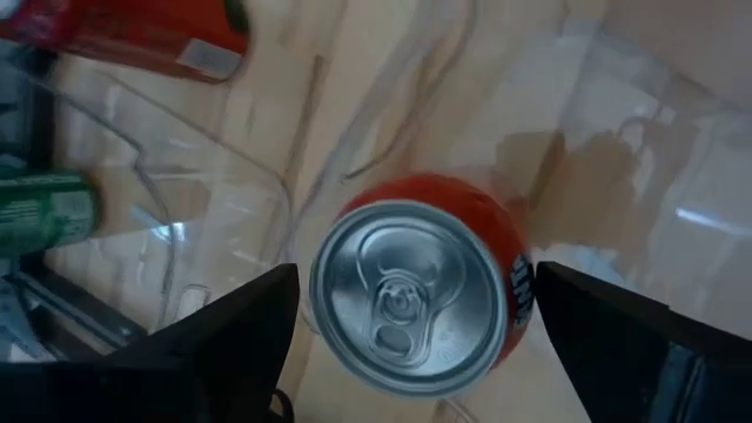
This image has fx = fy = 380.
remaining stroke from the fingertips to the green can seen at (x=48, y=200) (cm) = 17.4
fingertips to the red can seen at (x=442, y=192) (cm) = 2.7
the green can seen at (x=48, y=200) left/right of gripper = left
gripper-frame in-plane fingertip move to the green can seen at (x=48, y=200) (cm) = 26.1 left, 3.1 down
